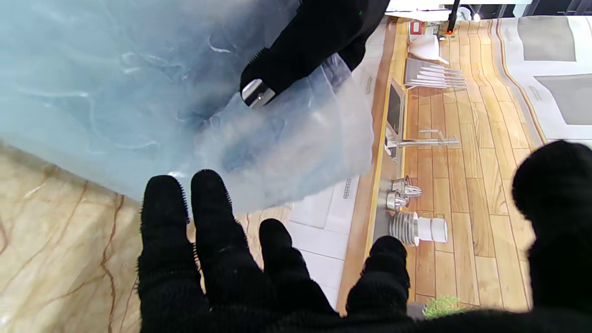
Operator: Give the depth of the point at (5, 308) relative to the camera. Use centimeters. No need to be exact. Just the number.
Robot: 11
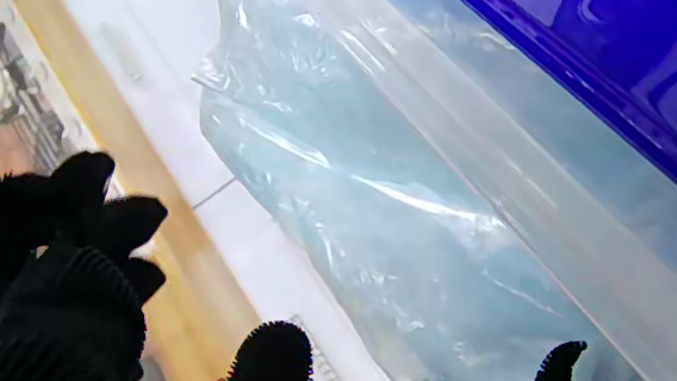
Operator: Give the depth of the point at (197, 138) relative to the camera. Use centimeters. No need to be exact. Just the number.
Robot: 56
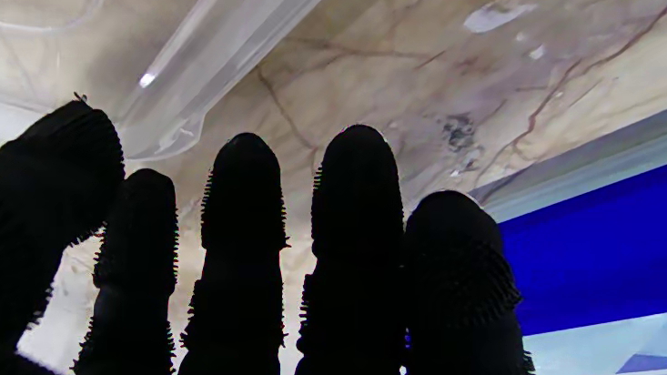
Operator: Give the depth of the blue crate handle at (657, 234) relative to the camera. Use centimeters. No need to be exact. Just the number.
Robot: 14
